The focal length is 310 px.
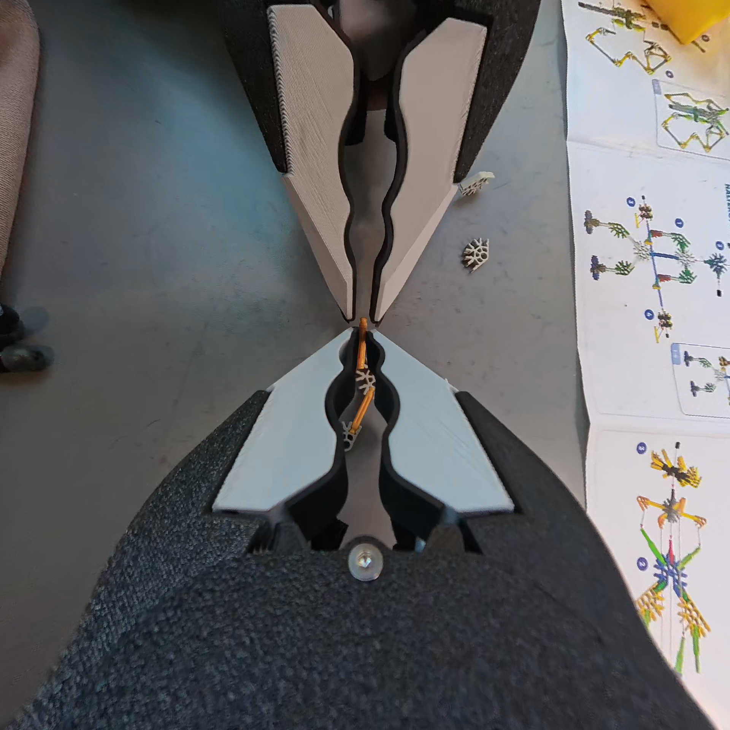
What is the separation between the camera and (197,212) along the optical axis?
162 millimetres

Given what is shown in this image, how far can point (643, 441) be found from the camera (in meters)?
0.179

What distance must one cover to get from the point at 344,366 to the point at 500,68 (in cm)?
10.7

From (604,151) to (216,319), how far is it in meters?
0.274

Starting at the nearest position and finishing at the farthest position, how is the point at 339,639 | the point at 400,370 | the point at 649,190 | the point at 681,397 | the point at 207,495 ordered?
the point at 339,639, the point at 207,495, the point at 400,370, the point at 681,397, the point at 649,190

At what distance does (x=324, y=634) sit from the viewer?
4.4cm

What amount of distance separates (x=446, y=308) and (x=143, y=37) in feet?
0.751

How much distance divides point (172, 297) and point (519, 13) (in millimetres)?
171

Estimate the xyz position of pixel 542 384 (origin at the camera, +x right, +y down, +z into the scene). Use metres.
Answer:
(0.102, 0.011, 0.177)

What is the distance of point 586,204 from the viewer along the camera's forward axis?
0.656 ft

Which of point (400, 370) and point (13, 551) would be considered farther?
point (13, 551)

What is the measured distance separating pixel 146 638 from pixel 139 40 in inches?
10.70

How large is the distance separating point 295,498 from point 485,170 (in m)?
0.217

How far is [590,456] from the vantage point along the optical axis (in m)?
0.174

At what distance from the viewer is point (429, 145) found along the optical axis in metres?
0.106

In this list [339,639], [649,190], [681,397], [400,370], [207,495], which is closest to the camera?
[339,639]

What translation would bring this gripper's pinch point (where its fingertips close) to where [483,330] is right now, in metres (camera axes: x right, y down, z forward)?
(0.068, -0.005, 0.024)

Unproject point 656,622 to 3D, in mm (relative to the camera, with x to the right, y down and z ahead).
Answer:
(156, 137, 163)

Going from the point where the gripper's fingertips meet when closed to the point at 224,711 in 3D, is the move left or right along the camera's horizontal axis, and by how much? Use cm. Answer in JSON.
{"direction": "left", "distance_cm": 1.7}

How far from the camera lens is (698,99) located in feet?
0.751

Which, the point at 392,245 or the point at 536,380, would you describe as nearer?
the point at 392,245

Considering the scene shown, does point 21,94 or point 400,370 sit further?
point 21,94

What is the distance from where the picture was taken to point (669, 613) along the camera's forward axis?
0.165 metres

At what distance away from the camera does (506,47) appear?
9.4 cm

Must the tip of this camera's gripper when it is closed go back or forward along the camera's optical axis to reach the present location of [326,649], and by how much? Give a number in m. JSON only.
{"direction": "back", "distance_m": 0.110}

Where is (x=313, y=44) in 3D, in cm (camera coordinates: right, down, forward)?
(-1.5, -9.5, 9.1)

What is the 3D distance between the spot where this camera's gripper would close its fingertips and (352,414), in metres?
0.041
